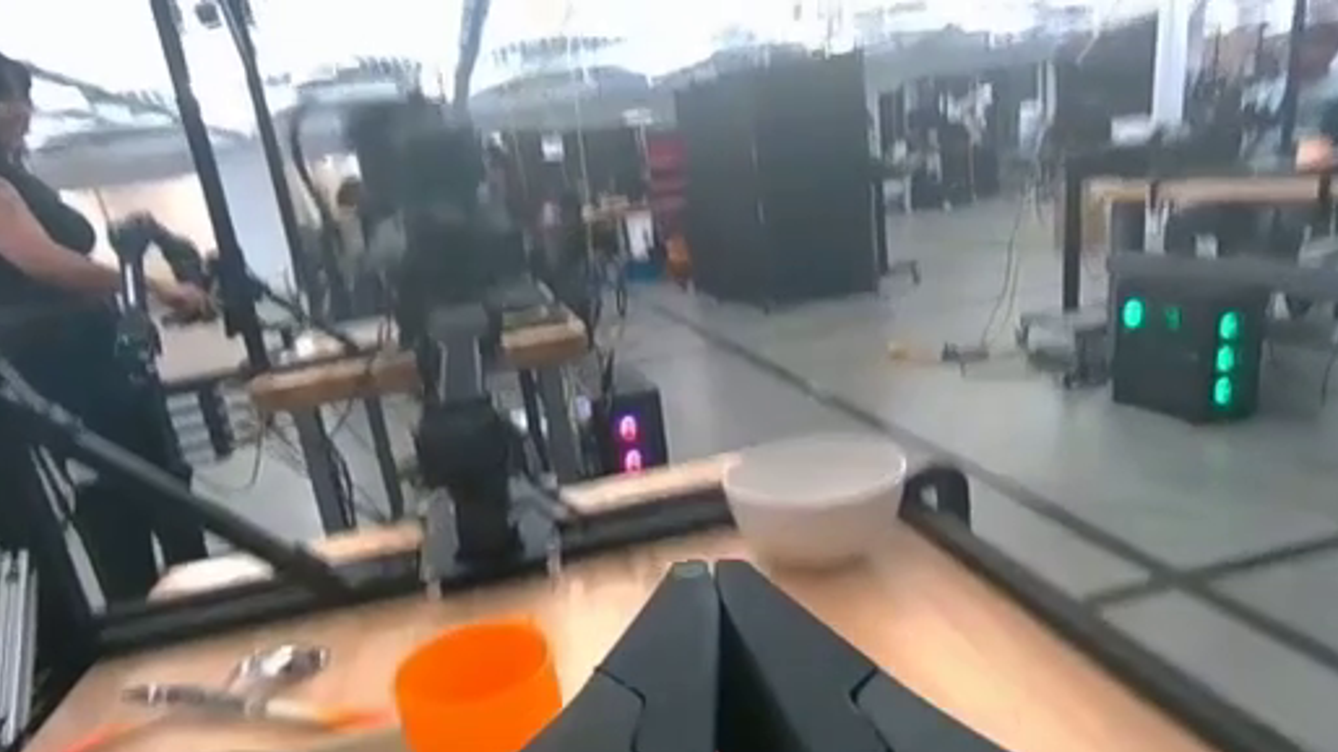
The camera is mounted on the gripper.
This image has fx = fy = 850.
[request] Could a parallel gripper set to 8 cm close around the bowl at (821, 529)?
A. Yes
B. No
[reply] B
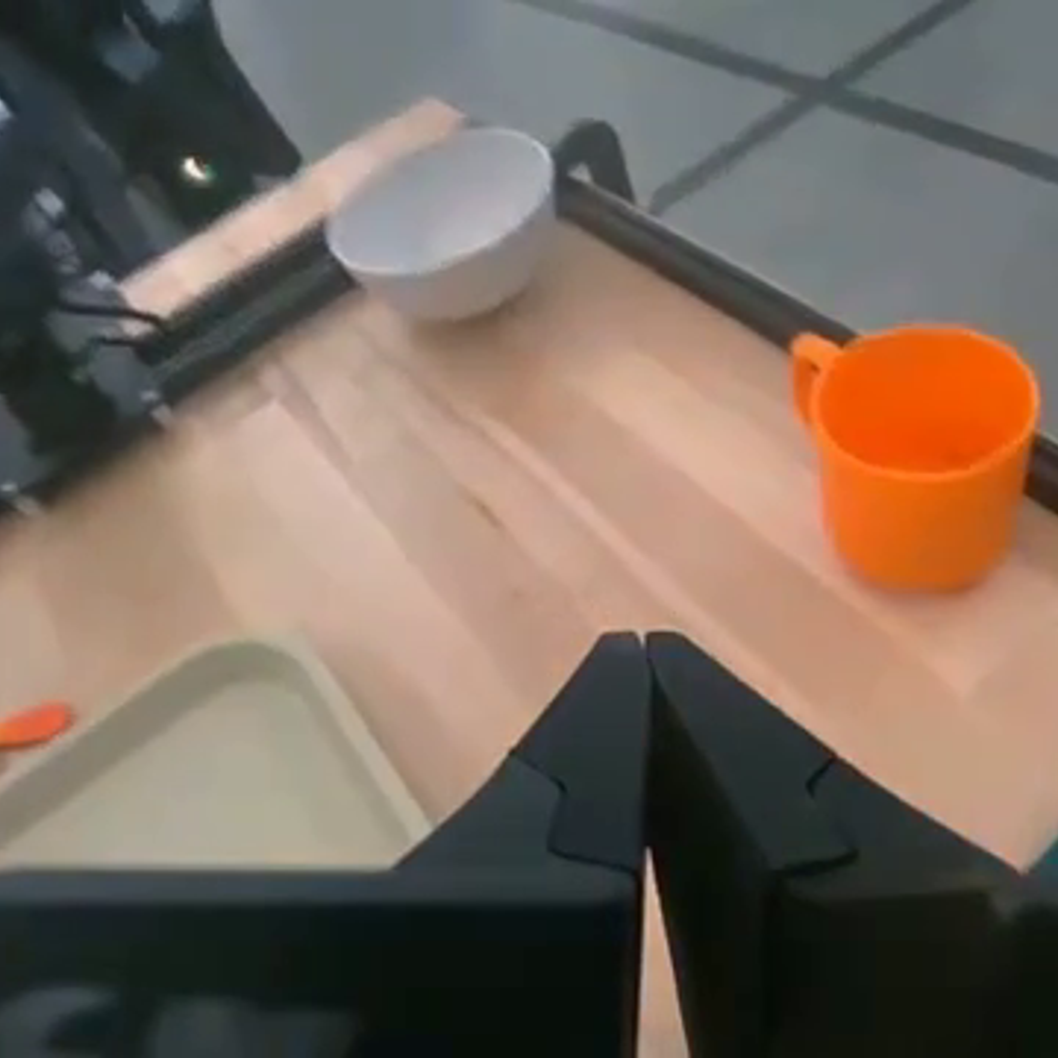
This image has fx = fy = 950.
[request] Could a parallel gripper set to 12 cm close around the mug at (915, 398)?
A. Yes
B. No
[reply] A
